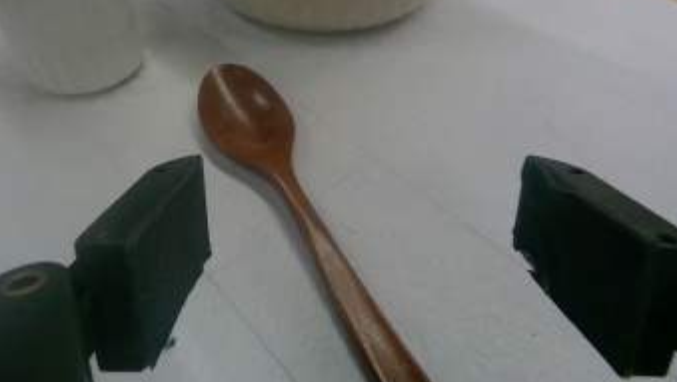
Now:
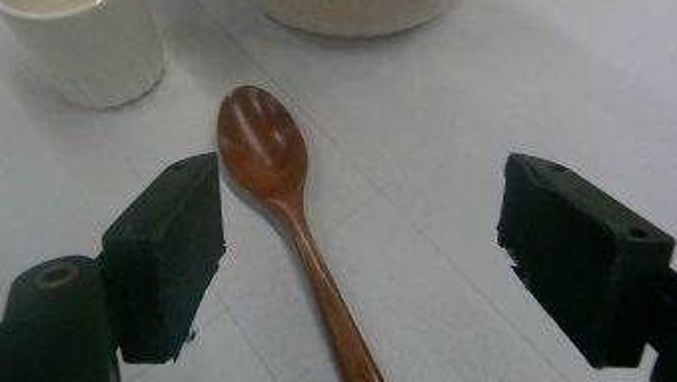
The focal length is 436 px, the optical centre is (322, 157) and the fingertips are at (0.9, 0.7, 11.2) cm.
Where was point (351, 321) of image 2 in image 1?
[358, 282]
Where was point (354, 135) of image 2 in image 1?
[341, 110]
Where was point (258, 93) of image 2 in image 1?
[240, 69]
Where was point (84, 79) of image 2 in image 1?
[58, 55]
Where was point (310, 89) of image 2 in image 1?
[293, 76]
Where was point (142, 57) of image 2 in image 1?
[119, 38]
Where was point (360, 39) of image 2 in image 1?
[340, 33]
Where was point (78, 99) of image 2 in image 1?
[50, 84]
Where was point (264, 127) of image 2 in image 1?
[247, 94]
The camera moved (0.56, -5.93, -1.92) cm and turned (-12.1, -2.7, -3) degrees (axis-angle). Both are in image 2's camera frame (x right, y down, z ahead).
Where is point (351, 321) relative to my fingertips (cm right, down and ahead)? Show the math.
Match in image 1: (358, 282)
Lens distortion: small
Corrected for the turn = (358, 282) rotated by (12.1, 2.7, 3) degrees = (373, 189)
Shift in y = 189 - 321 = -132 px
Pixels from centre = 189 - 157 = 32 px
Depth = (focal length * move down - pixels from centre * move ahead) / shift = (436 * (-5.93) - 32 * (-1.92)) / (-132) = (-2585.48 - (-61.44)) / (-132) = -2524.04 / (-132) = 19.1 cm
Right of the camera = (x - centre x) * depth / focal length = (351 - 322) * 19.1 / 436 = 1.3 cm
Down from the camera = (y - centre y) * depth / focal length = (321 - 157) * 19.1 / 436 = 7.2 cm
From the fingertips = (right, down, depth) - fingertips = (1.3, 7.2, 19.1) - (0.9, 0.7, 11.2) = (0.4, 6.5, 7.9) cm
Between the fingers? no
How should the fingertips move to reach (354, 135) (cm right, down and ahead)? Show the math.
Match in image 1: (341, 110)
Lens distortion: small
Corrected for the turn = (341, 110) rotated by (12.1, 2.7, 3) degrees = (368, 15)
Shift in y = 15 - 135 = -120 px
Pixels from centre = 15 - 157 = -142 px
Depth = (focal length * move down - pixels from centre * move ahead) / shift = (436 * (-5.93) - (-142) * (-1.92)) / (-120) = (-2585.48 - 272.64) / (-120) = -2858.12 / (-120) = 23.8 cm
Right of the camera = (x - centre x) * depth / focal length = (354 - 322) * 23.8 / 436 = 1.7 cm
Down from the camera = (y - centre y) * depth / focal length = (135 - 157) * 23.8 / 436 = -1.2 cm
From the fingertips = (right, down, depth) - fingertips = (1.7, -1.2, 23.8) - (0.9, 0.7, 11.2) = (0.8, -1.9, 12.6) cm
Between the fingers? no
